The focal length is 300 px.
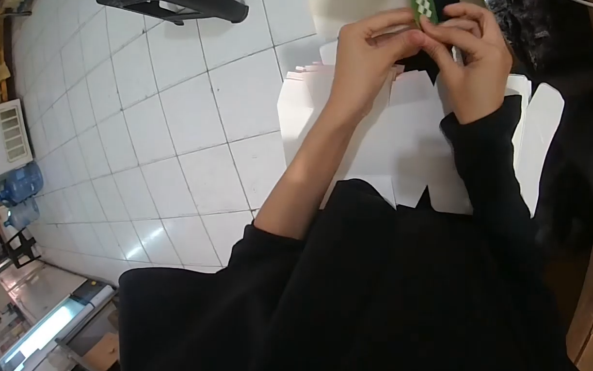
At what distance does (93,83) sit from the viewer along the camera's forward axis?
1321 millimetres

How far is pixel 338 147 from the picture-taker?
277 millimetres

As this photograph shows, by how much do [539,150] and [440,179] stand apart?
5.01 inches

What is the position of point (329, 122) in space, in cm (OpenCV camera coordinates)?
(2.9, -5.6, 25.9)

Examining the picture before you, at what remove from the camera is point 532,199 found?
26.5 cm

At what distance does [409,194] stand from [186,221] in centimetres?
128.1

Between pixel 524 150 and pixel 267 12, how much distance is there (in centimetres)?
95.9

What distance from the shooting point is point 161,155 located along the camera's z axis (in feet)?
4.36

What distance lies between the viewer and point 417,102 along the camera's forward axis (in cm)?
29.6

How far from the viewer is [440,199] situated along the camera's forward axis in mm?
340

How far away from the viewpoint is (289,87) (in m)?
0.34

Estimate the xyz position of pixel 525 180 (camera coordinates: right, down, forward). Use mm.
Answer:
(257, 2, 264)

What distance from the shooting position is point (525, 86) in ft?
0.71

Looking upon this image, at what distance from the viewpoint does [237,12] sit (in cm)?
92.2

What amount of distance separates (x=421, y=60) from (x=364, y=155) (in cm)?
13.4

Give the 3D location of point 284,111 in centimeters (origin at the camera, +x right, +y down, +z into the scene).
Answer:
(-1.5, -8.9, 35.3)
